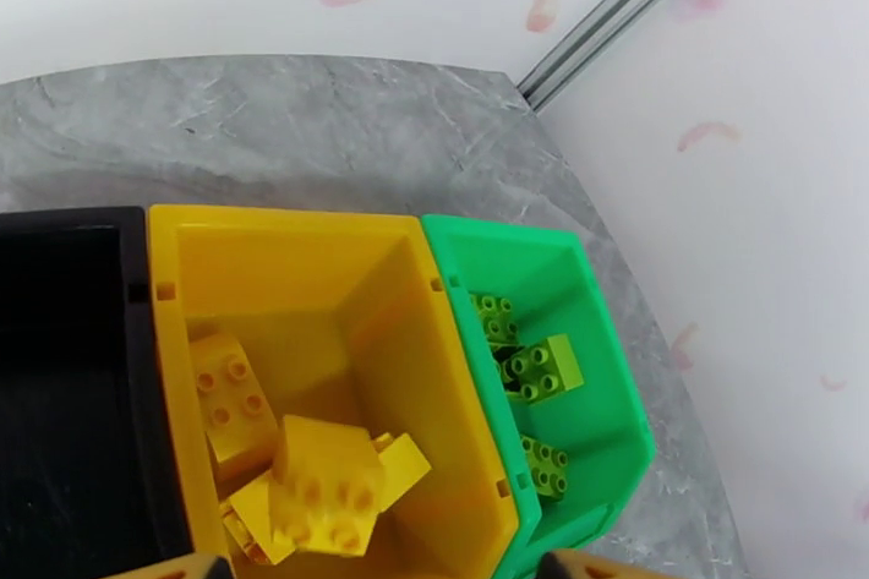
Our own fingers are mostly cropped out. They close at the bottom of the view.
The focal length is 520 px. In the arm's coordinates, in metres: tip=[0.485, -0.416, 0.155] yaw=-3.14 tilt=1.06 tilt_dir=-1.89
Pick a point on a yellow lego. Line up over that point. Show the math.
Yellow lego: at (238, 418)
Spot straight below the gripper: (231, 568)
Offset right in the image ~ -0.007 m
Offset up in the image ~ 0.063 m
Image right, in the arm's axes = (cos(yaw), sin(yaw)) = (cos(-3.14), sin(-3.14)) = (-1.000, -0.002)
Image up, in the arm's axes = (-sin(yaw), cos(yaw)) = (0.002, -1.000)
Move = offset right * image right + offset up * image up = -0.007 * (-1.000, -0.002) + 0.063 * (0.002, -1.000) = (0.007, -0.063) m
New position = tip + move = (0.485, -0.416) + (0.007, -0.063) = (0.492, -0.479) m
Length of the move = sqrt(0.007**2 + (-0.063)**2) = 0.063 m
Lined up before moving (within 0.02 m)? 0.063 >= 0.02, so no
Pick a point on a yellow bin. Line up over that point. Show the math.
Yellow bin: at (333, 301)
Spot straight below the gripper: (231, 568)
Offset right in the image ~ 0.037 m
Offset up in the image ~ 0.136 m
Image right, in the arm's axes = (cos(yaw), sin(yaw)) = (cos(-3.14), sin(-3.14)) = (-1.000, -0.002)
Image up, in the arm's axes = (-sin(yaw), cos(yaw)) = (0.002, -1.000)
Move = offset right * image right + offset up * image up = 0.037 * (-1.000, -0.002) + 0.136 * (0.002, -1.000) = (-0.037, -0.136) m
New position = tip + move = (0.485, -0.416) + (-0.037, -0.136) = (0.448, -0.552) m
Length of the move = sqrt((-0.037)**2 + (-0.136)**2) = 0.141 m
Lined up before moving (within 0.02 m)? 0.141 >= 0.02, so no
